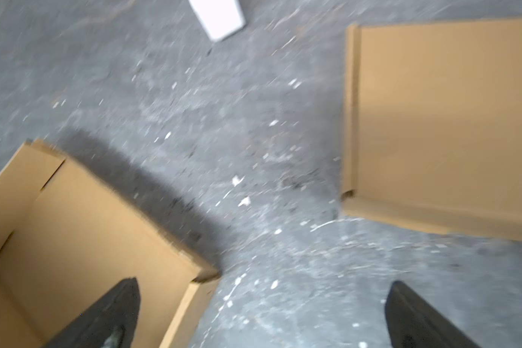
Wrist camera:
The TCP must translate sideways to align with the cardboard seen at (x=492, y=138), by 17.5 cm right.
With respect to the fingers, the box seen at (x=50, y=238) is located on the left.
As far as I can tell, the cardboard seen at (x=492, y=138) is 18.9 cm from the camera.
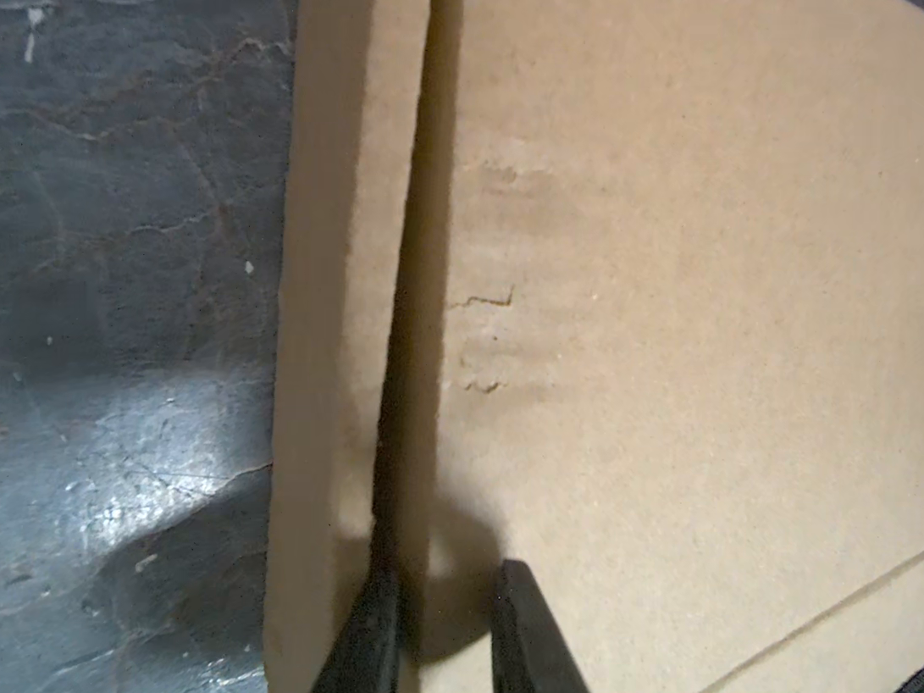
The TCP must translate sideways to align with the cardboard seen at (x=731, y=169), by 5.9 cm right.
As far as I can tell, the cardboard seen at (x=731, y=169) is 11.5 cm from the camera.
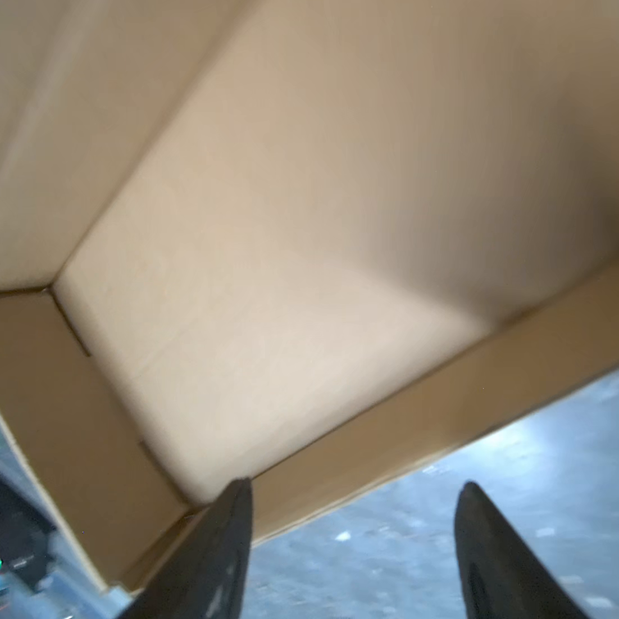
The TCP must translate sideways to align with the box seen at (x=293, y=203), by 2.4 cm left.
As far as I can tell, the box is 16.5 cm from the camera.
